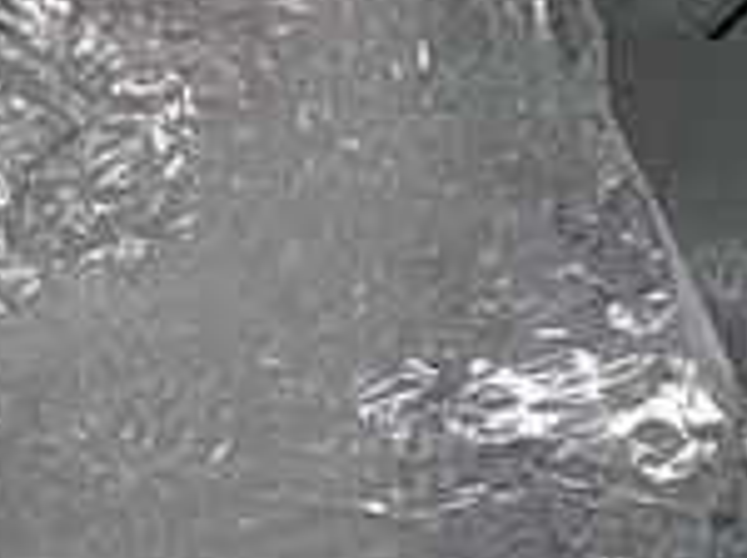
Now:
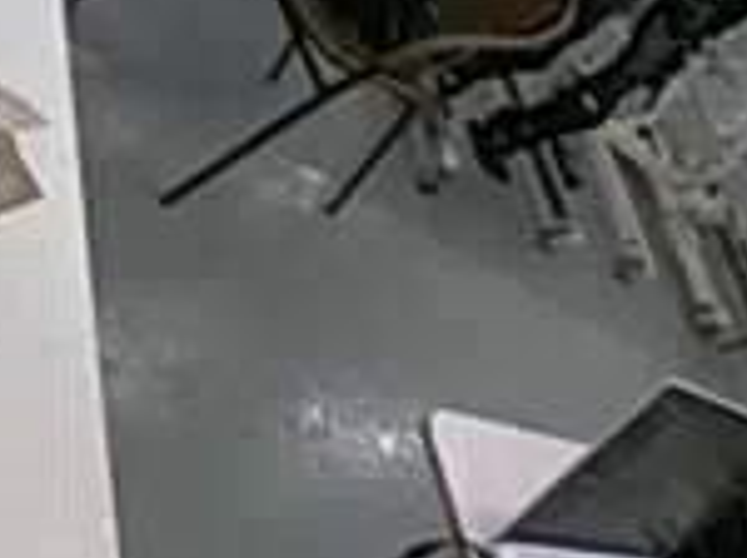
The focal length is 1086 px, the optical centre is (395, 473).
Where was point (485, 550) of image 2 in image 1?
out of view
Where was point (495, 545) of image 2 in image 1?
out of view
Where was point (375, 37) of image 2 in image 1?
out of view
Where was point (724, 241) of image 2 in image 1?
out of view
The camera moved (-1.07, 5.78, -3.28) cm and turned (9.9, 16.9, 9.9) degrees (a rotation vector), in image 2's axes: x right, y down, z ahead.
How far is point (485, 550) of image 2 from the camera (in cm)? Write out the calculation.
In image 1: out of view, so can't triangulate
Depth by eye ≈ 102.8 cm
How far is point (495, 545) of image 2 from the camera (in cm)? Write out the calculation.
In image 1: out of view, so can't triangulate
Depth by eye ≈ 103.6 cm
